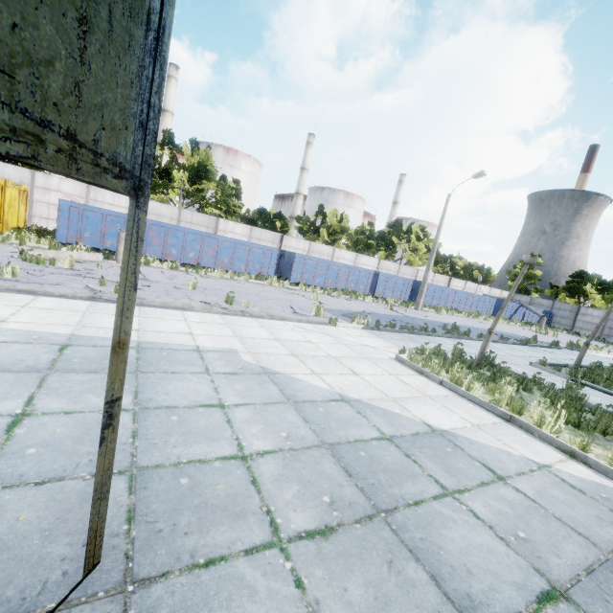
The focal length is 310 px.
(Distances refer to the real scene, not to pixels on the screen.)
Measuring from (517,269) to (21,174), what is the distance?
5881 cm

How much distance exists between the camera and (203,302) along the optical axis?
9773 mm

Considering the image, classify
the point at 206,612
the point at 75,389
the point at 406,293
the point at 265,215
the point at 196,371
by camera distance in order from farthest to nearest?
the point at 265,215 → the point at 406,293 → the point at 196,371 → the point at 75,389 → the point at 206,612

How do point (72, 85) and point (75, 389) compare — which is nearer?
point (72, 85)

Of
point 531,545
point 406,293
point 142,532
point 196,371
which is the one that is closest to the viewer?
point 142,532

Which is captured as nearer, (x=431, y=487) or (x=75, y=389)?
(x=431, y=487)

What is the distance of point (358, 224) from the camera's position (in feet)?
222

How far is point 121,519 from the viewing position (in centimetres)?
220

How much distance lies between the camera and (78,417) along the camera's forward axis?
125 inches

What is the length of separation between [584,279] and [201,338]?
5589cm

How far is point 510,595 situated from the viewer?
229 centimetres

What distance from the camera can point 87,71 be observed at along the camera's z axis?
106cm

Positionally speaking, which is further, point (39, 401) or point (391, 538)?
point (39, 401)

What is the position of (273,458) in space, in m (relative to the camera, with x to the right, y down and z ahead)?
(-0.35, 1.59, 3.21)

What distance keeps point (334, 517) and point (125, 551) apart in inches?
61.8

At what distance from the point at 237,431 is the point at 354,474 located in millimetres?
1386

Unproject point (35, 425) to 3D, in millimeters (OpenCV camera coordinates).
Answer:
(-2585, 1139, 2928)

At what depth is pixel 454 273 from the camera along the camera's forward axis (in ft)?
133

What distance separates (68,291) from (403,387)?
834cm

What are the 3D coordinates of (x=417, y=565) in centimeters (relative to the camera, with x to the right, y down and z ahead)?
(85, 199, 236)

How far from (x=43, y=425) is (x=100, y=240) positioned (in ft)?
52.8

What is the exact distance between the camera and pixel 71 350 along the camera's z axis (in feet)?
15.2

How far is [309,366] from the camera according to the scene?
6.21 metres
